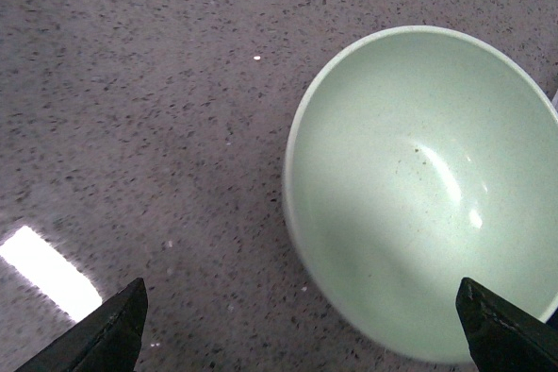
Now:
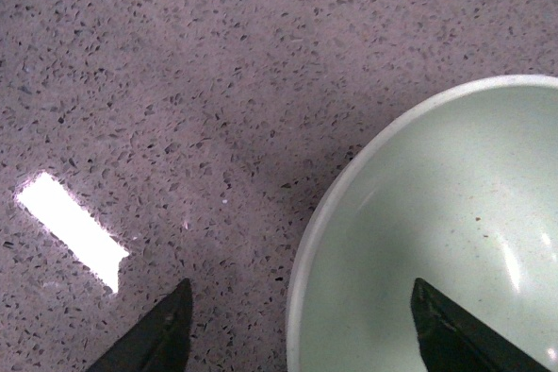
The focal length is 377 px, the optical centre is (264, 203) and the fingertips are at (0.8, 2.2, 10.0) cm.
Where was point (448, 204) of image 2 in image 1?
[393, 140]
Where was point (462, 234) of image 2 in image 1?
[406, 163]
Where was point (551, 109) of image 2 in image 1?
[444, 52]
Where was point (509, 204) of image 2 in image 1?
[437, 136]
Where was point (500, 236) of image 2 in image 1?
[434, 162]
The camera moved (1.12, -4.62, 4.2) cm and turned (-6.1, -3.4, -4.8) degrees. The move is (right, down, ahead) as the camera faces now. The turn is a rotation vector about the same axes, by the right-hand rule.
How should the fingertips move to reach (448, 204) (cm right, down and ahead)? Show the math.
Same point in image 1: (393, 140)
Lens distortion: small
Without the rotation = (393, 140) rotated by (6.1, 3.4, 4.8) degrees = (429, 109)
Shift in y = 109 − 204 = -95 px
Pixels from centre = 109 − 203 = -94 px
Depth = (focal length × move down − pixels from centre × move ahead) / shift = (377 × (-4.62) − (-94) × 4.2) / (-95) = (-1741.74 − (-394.8)) / (-95) = -1346.94 / (-95) = 14.2 cm
Right of the camera = (x − centre x) × depth / focal length = (448 − 264) × 14.2 / 377 = 6.9 cm
Down from the camera = (y − centre y) × depth / focal length = (204 − 203) × 14.2 / 377 = 0.0 cm
From the fingertips = (right, down, depth) − fingertips = (6.9, 0.0, 14.2) − (0.8, 2.2, 10.0) = (6.1, -2.2, 4.2) cm
If I closed now, would that point be between the fingertips? no
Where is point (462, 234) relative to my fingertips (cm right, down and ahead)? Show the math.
Same point in image 1: (406, 163)
Lens distortion: small
Without the rotation = (406, 163) rotated by (6.1, 3.4, 4.8) degrees = (439, 134)
Shift in y = 134 − 234 = -100 px
Pixels from centre = 134 − 203 = -69 px
Depth = (focal length × move down − pixels from centre × move ahead) / shift = (377 × (-4.62) − (-69) × 4.2) / (-100) = (-1741.74 − (-289.8)) / (-100) = -1451.94 / (-100) = 14.5 cm
Right of the camera = (x − centre x) × depth / focal length = (462 − 264) × 14.5 / 377 = 7.6 cm
Down from the camera = (y − centre y) × depth / focal length = (234 − 203) × 14.5 / 377 = 1.2 cm
From the fingertips = (right, down, depth) − fingertips = (7.6, 1.2, 14.5) − (0.8, 2.2, 10.0) = (6.8, -1.0, 4.5) cm
If I closed now, would that point be between the fingertips? no
